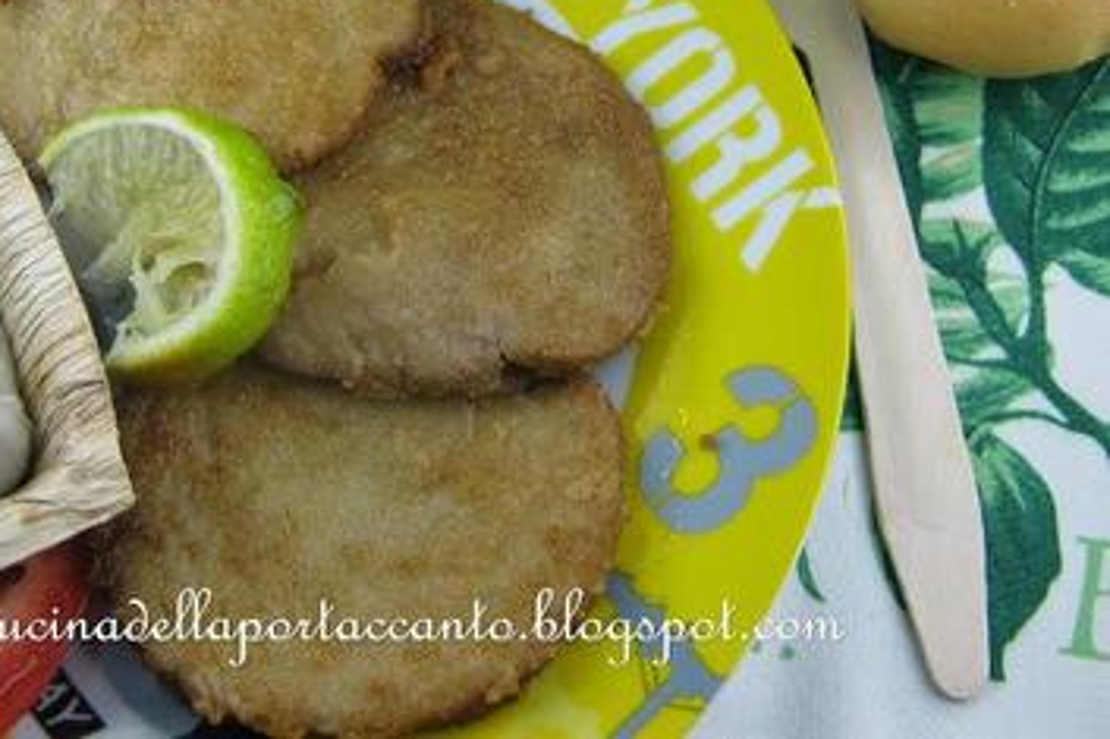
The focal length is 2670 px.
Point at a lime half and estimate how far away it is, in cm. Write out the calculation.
Pixel: (171, 237)
Endpoints: (117, 111), (227, 363)
Size in pixels = sqrt((227 - 117)**2 + (363 - 111)**2) = 275 px
Physical size ~ 4.7 cm
Depth = focal length * physical size / size in pixels = 2670 * 4.7 / 275 = 45.6 cm
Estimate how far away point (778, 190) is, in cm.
48.2
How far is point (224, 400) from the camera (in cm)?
47.2
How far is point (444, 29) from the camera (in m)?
0.500
